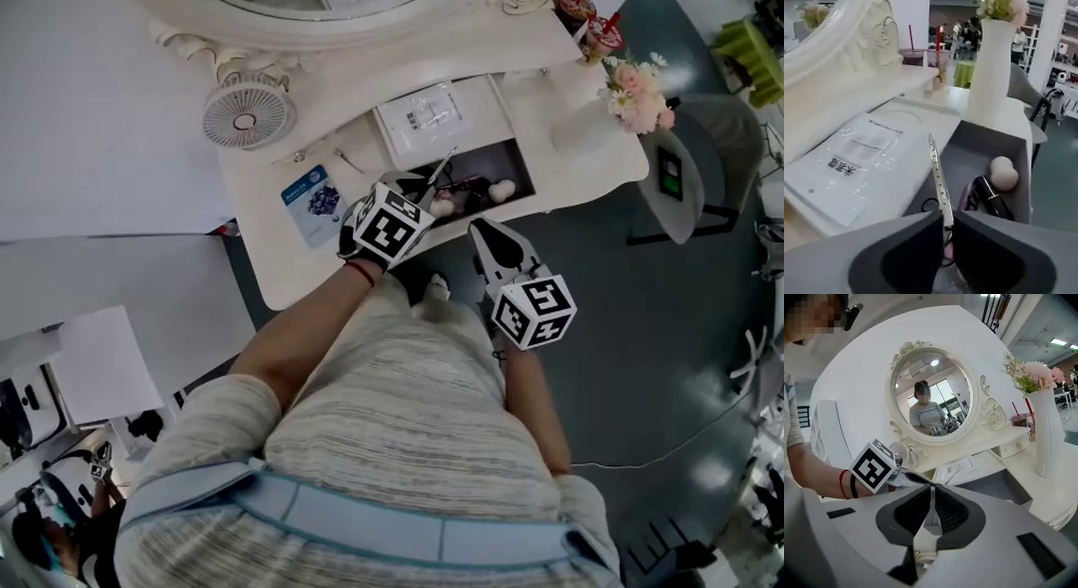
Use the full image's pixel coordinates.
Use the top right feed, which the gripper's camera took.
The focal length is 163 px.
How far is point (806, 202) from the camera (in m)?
0.114
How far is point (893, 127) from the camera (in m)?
0.234
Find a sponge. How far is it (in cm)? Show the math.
Position in the image: (1003, 173)
Edge pixels: (994, 158), (1010, 190)
Apparent span = sqrt((1010 - 994)**2 + (190 - 158)**2) = 36 px
Physical span ~ 5.4 cm
Depth = focal length * physical span / apparent span = 163 * 5.4 / 36 = 24.5 cm
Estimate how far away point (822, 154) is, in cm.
16.9
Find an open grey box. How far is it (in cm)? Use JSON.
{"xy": [974, 141], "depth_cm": 29.5}
